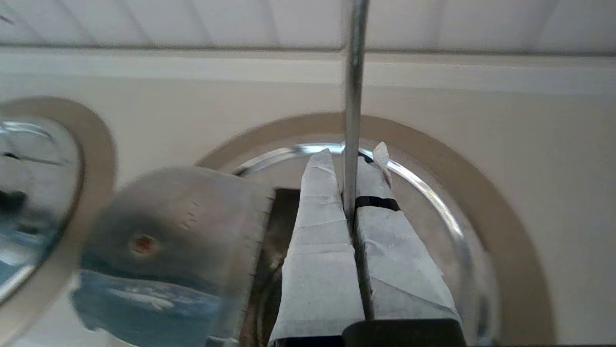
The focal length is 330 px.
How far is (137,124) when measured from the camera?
1.199ft

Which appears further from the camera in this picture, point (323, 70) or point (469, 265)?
point (323, 70)

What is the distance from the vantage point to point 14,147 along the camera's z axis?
383 mm

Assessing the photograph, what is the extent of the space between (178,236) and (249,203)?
59 millimetres

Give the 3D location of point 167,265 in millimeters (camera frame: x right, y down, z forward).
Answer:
(-98, 64, 233)

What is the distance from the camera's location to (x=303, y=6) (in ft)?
0.991

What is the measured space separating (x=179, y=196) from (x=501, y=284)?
244 millimetres

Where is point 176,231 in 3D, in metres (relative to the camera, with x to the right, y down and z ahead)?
(-0.098, 0.043, 0.247)

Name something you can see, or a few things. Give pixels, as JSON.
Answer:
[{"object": "thin steel strip", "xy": [352, 93]}]

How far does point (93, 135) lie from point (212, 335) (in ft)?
0.903

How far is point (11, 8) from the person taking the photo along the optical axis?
1.296ft

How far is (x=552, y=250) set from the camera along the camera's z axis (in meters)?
0.232

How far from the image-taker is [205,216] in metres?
0.258

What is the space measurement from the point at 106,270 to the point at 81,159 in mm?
186

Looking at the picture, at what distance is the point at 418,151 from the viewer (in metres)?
0.282

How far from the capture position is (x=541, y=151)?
268 millimetres

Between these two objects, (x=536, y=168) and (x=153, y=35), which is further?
(x=153, y=35)

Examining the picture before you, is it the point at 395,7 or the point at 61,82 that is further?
the point at 61,82
